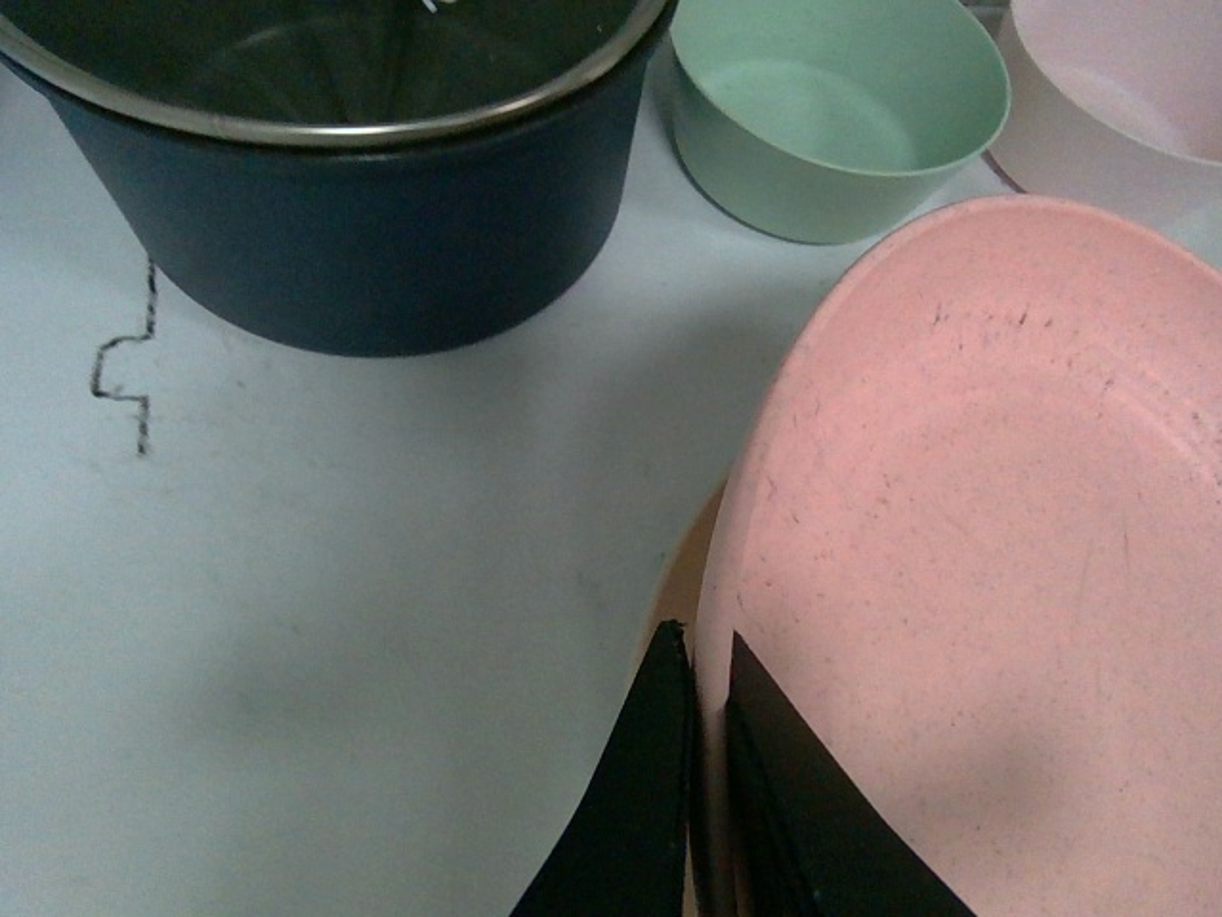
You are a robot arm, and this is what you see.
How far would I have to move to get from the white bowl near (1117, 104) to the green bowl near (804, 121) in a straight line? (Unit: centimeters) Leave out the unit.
15.6
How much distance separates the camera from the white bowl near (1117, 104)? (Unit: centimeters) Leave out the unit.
34.0
